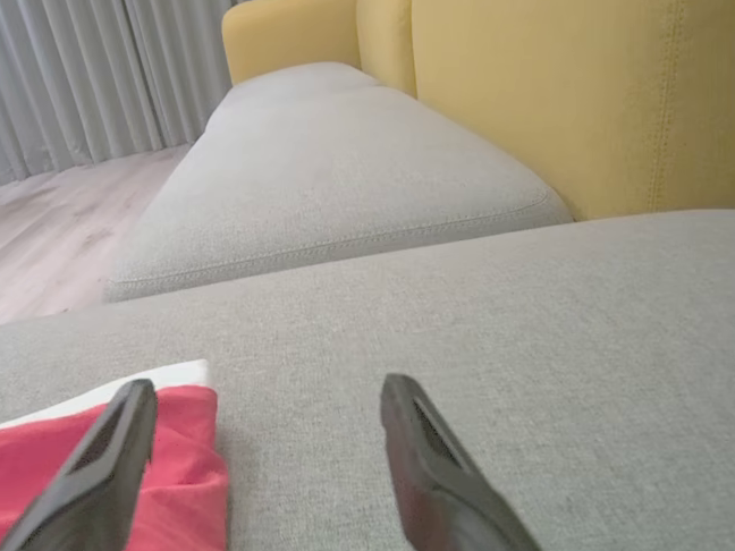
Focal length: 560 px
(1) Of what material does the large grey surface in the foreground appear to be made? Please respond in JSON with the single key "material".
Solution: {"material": "woven fabric"}
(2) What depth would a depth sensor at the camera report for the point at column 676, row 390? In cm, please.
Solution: 26.2
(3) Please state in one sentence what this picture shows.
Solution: The picture shows two gripper fingers above a grey sofa seat with yellow backrests, with red and white cloth lying at the lower left.
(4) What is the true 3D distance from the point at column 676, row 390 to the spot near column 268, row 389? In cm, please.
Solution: 18.4
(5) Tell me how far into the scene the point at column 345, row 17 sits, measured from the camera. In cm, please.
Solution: 267.6
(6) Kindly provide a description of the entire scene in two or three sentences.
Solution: A sofa with grey seat cushions and yellow backrests fills most of the view, and red and white cloth rests on it at the lower left. Two dark, blurred gripper fingers extend into the frame from the bottom. In the background, grey curtains hang above a pale, wood-look floor.
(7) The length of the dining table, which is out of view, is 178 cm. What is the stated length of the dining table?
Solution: 178 cm
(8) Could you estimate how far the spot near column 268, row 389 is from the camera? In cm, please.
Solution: 28.3
